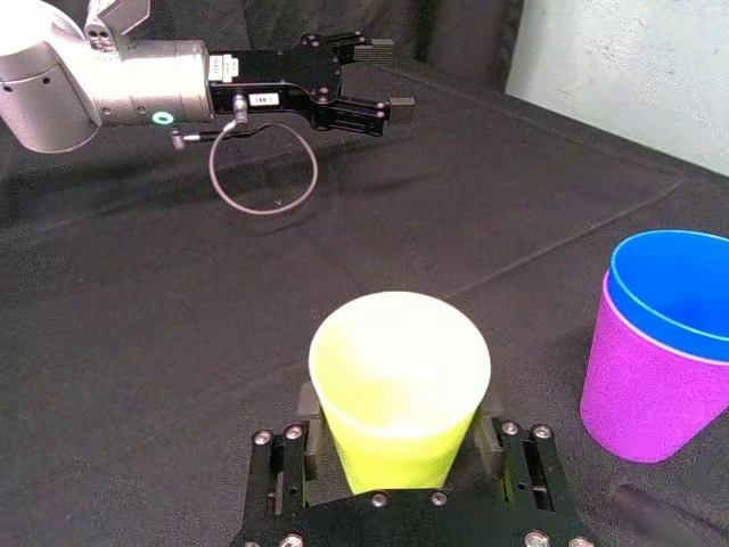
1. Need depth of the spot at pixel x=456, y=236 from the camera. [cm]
Its depth is about 35.0 cm.
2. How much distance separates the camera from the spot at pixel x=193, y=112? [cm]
The spot at pixel x=193, y=112 sits about 32.2 cm away.
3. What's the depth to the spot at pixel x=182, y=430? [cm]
The spot at pixel x=182, y=430 sits about 23.1 cm away.
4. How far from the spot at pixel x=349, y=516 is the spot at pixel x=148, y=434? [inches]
Best guess: 6.2 in.
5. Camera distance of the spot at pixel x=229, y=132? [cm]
About 34.4 cm.
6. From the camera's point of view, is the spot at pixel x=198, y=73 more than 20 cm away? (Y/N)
Y
